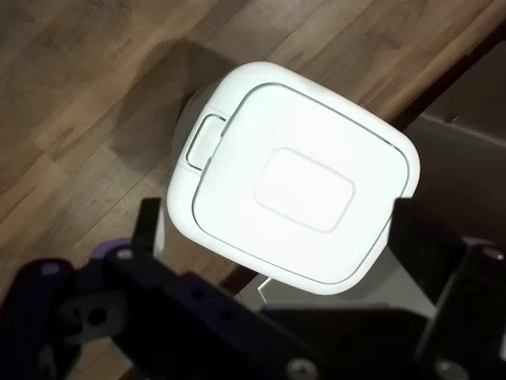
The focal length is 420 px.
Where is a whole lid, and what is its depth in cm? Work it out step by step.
Location: (308, 139)
Endpoints: (242, 265), (329, 90)
Span in pixels = √((329 − 242)² + (265 − 90)²) = 195 px
True span ≈ 30.8 cm
Distance from the camera = focal length × true span ÷ span in pixels = 420 × 30.8 ÷ 195 = 66.3 cm
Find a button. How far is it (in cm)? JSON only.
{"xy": [207, 141], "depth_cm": 62.7}
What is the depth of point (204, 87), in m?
1.24
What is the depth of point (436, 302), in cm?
13.0
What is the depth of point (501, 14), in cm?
129.5
